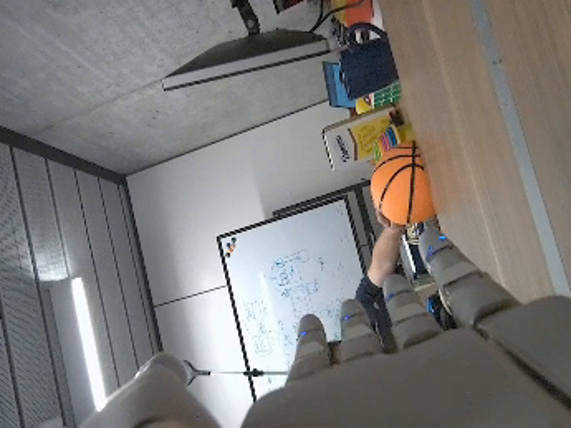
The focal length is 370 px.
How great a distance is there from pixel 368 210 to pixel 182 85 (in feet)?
4.547

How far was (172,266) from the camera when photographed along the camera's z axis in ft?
7.802

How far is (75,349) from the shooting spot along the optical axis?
1.626 metres

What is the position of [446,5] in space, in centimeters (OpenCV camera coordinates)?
(13.2, -15.5, 32.7)

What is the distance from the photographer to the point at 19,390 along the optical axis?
1381mm

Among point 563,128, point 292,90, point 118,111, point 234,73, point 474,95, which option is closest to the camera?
point 563,128

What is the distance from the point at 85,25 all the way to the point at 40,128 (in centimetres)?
66.4

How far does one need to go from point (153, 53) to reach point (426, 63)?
54.79 inches

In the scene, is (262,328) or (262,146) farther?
(262,146)

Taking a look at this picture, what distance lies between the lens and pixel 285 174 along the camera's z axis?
7.606 feet

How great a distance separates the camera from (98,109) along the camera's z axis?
1.767 metres

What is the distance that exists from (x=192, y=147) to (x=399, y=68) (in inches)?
80.05

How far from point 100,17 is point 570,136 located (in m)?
1.475

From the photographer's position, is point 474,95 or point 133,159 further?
point 133,159

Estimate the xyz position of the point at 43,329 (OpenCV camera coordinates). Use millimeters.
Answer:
(-1080, 479, 1578)

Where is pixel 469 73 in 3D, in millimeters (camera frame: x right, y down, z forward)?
(146, -100, 308)

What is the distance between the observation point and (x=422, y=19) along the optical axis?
0.392 m

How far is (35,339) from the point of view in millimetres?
1526

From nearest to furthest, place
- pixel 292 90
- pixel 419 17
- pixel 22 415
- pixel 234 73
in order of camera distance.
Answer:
pixel 419 17, pixel 234 73, pixel 22 415, pixel 292 90

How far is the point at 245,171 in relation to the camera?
2364mm

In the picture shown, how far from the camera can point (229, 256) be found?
2.122m

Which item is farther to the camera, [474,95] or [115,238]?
[115,238]

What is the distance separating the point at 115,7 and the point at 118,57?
0.229 metres
